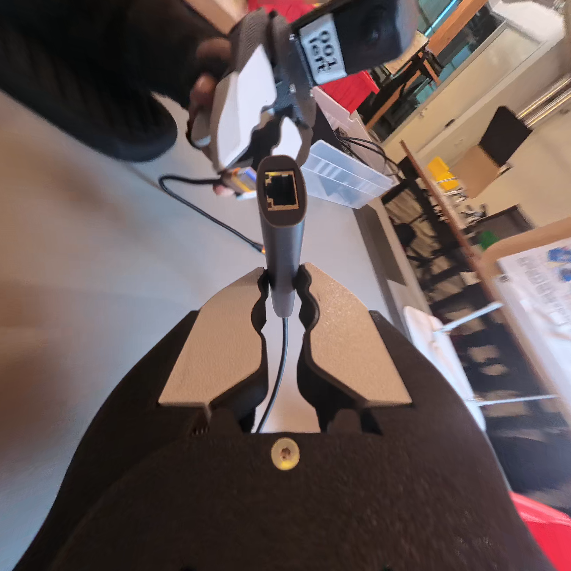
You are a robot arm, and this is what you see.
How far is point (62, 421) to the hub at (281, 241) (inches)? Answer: Approximately 6.6 inches
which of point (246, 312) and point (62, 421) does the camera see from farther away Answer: Point (62, 421)
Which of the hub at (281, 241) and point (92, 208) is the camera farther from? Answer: Point (92, 208)
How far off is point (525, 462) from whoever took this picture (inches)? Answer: Approximately 55.9 inches
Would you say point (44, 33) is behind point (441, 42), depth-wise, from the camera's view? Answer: No
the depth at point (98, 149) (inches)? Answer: Approximately 9.2 inches
